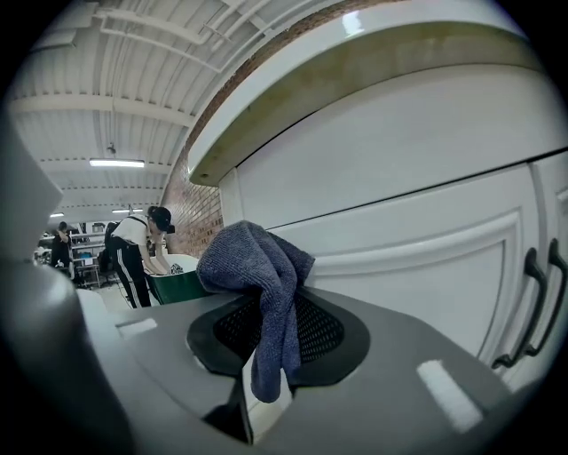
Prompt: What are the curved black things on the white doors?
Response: They are cabinet handles.

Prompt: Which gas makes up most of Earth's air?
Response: Nitrogen

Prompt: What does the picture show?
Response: A fisheye view of a gripper with a dark blue cloth near white cabinets, with people in a large room behind.

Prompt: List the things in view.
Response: Cloth, gripper, white cabinets, black handles, brick wall, people, ceiling lights

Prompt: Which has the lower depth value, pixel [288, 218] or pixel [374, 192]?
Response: pixel [374, 192]

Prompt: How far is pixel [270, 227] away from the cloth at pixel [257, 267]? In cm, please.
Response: roughly 5.0 cm

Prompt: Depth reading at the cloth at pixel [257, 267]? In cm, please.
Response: roughly 8.5 cm

